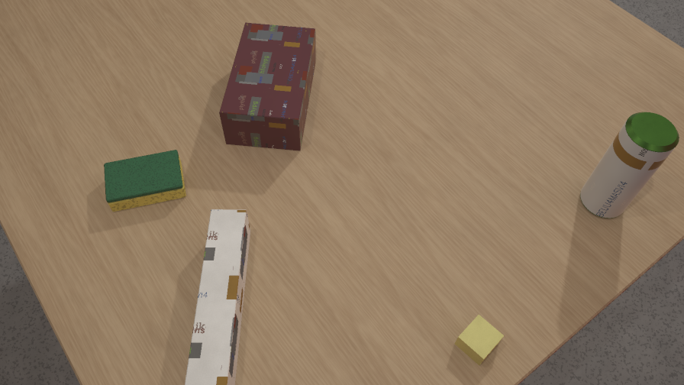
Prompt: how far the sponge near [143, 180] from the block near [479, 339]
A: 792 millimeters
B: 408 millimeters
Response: B

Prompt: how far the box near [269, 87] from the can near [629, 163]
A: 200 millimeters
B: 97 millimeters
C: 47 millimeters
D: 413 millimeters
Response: D

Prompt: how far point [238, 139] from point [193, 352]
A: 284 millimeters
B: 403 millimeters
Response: A

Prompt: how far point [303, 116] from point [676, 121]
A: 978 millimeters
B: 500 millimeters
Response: B

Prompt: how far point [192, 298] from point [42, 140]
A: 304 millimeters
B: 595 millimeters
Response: A

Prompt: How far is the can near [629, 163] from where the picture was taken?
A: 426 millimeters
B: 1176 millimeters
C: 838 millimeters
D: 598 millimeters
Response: D

